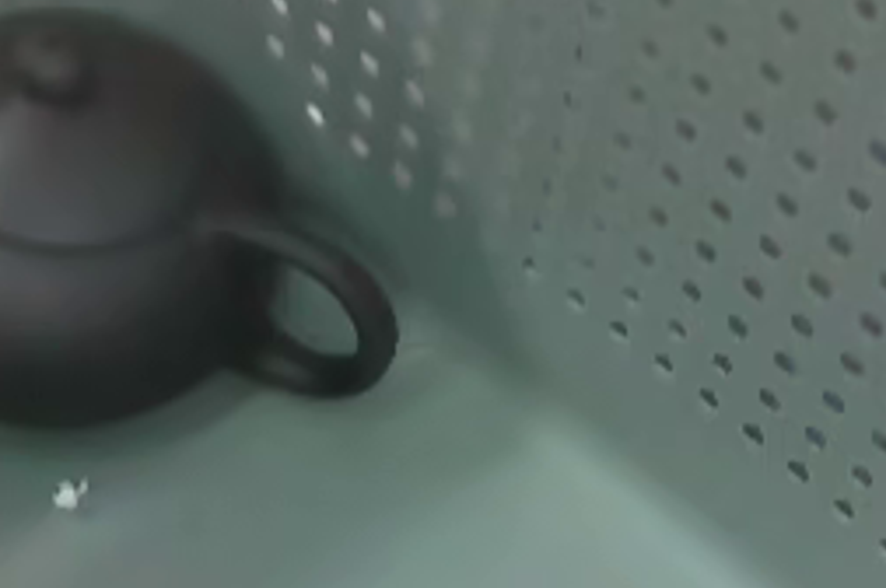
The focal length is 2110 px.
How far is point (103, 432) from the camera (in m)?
0.408
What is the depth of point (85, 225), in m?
0.380
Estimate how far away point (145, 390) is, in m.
0.398
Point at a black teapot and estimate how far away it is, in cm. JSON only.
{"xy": [57, 232], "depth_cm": 37.9}
